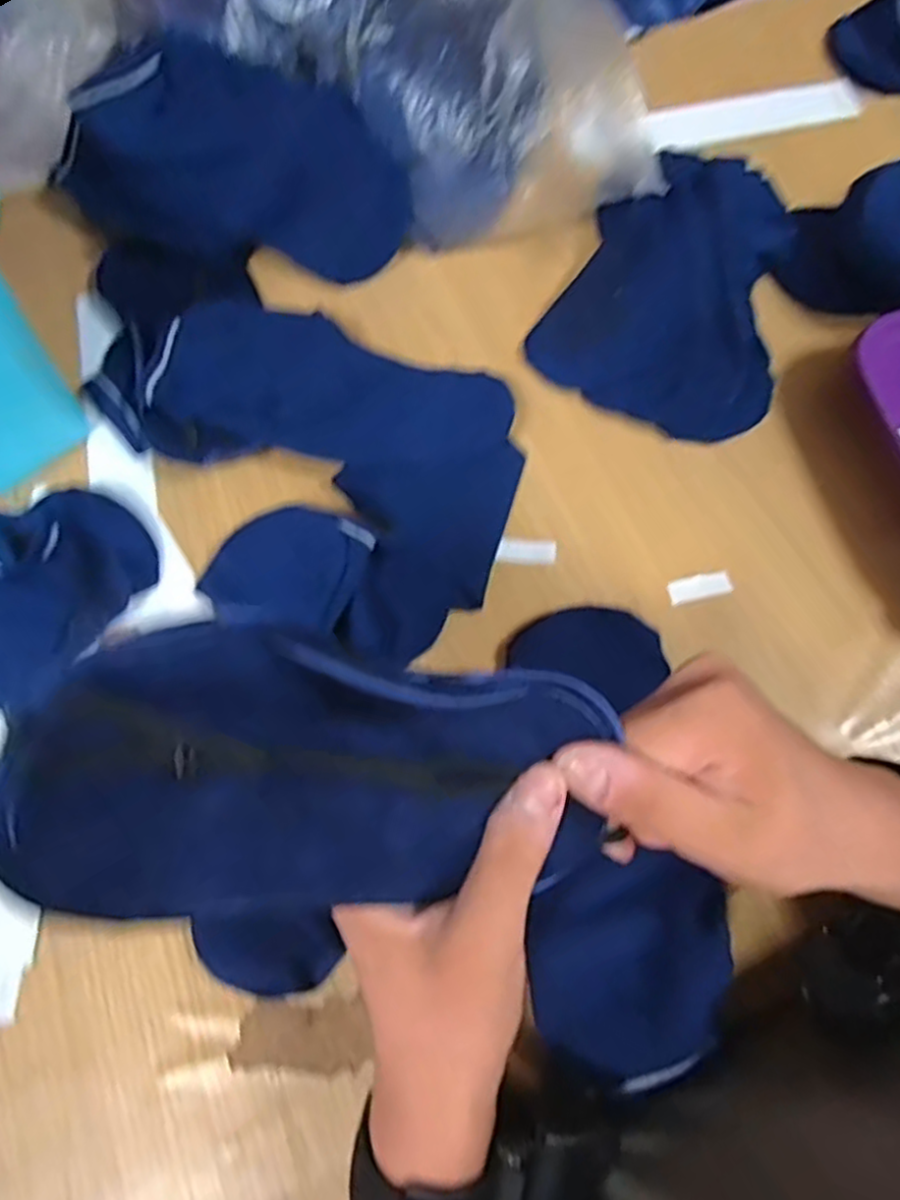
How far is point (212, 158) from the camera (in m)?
0.39
